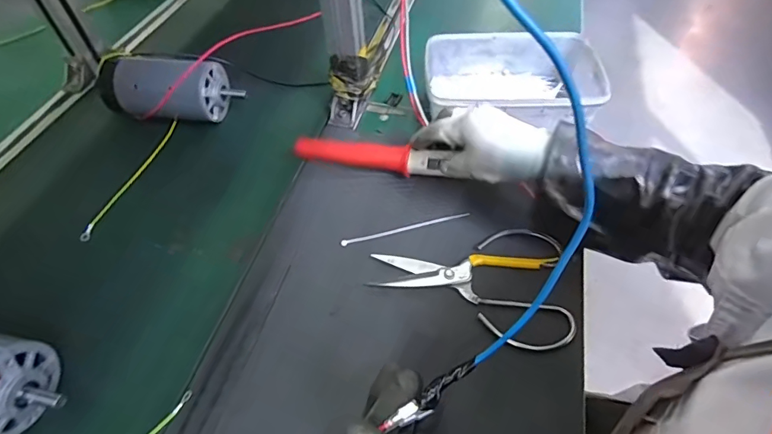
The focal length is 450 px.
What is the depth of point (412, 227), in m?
0.507
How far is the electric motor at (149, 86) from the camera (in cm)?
63.5
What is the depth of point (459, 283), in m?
0.455
